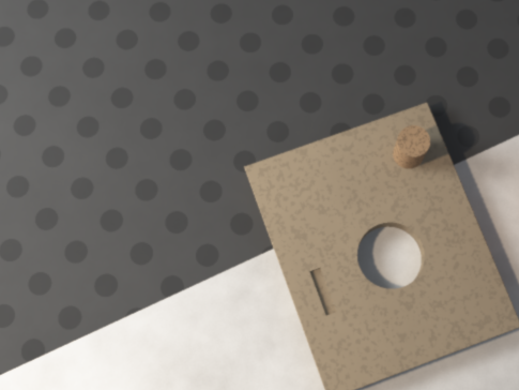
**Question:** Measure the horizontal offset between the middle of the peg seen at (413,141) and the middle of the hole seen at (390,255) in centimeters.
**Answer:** 8

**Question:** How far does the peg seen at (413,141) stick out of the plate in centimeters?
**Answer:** 3

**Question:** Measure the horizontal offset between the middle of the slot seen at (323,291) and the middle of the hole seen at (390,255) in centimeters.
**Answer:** 6

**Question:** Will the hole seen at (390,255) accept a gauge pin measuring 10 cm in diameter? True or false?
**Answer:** False

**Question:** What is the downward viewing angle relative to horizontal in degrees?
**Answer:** 74

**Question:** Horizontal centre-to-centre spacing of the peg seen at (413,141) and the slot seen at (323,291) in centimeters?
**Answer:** 13

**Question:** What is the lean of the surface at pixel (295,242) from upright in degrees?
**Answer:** 90

